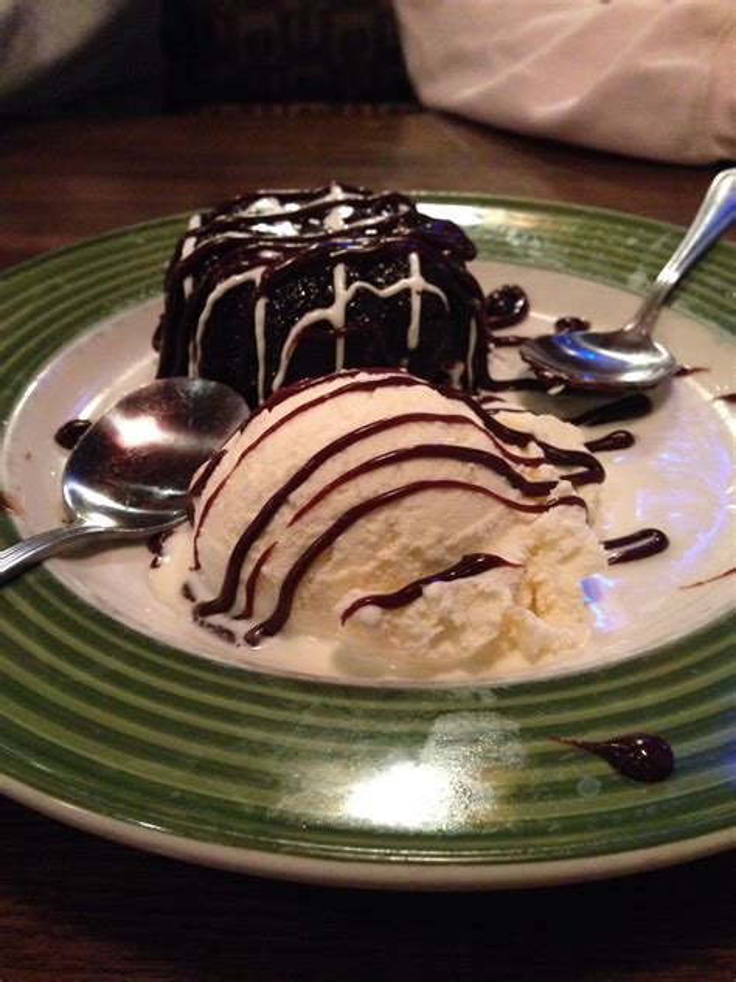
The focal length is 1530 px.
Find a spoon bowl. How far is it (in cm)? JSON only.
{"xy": [600, 361], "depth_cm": 38.2}
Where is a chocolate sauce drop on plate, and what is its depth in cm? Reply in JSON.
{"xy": [631, 754], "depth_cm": 25.1}
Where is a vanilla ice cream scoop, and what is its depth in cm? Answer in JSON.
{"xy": [396, 522], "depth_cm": 29.4}
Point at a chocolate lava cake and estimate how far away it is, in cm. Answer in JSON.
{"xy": [322, 292], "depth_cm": 35.2}
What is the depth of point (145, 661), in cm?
27.4
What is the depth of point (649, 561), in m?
0.32
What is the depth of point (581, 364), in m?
0.38
